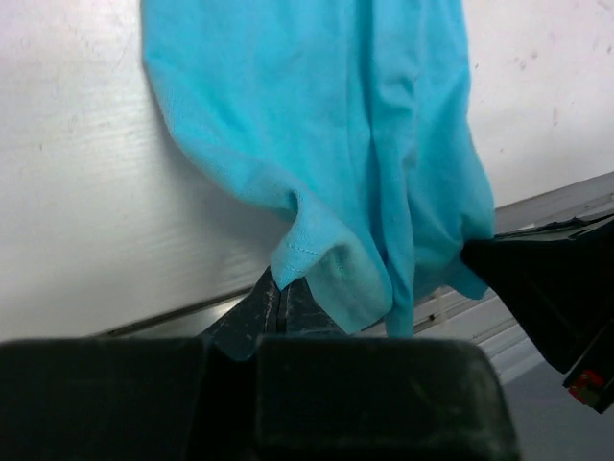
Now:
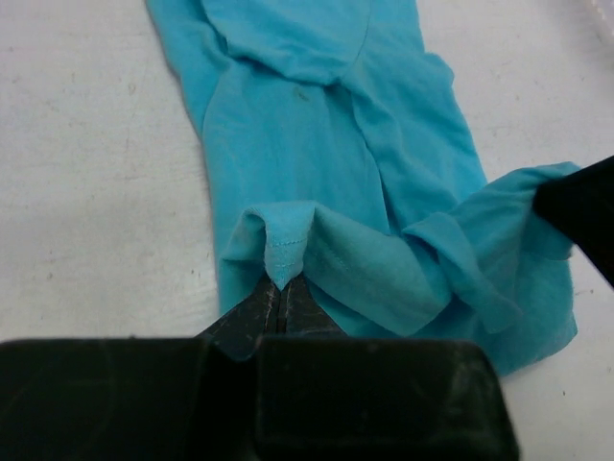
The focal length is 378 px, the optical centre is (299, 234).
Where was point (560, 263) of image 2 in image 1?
moved
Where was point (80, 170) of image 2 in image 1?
out of view
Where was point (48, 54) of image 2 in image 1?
out of view
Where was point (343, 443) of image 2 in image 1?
on the gripper
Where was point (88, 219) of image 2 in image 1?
out of view
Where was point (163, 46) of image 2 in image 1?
out of view
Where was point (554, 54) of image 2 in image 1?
out of view
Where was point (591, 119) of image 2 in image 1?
out of view
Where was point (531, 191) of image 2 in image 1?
moved
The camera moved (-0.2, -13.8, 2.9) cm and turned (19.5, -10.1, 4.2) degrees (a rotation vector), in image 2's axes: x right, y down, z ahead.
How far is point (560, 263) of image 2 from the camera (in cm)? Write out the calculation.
Same point in image 1: it moved, so can't triangulate
Depth ≈ 18.7 cm
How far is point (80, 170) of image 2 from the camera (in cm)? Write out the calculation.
Same point in image 1: out of view, so can't triangulate
Depth ≈ 20.5 cm
